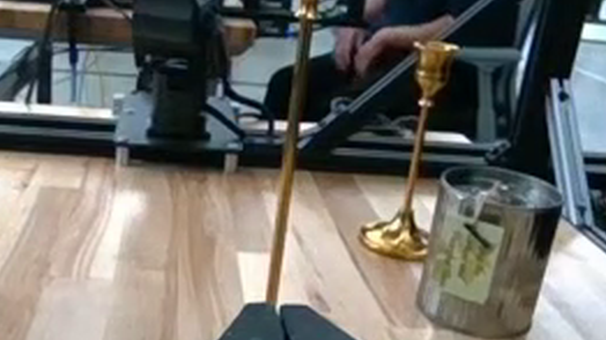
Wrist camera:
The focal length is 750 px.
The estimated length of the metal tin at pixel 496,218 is 11 centimeters.
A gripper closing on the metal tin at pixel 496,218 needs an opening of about 8 centimeters.
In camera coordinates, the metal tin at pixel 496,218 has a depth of 47 centimeters.
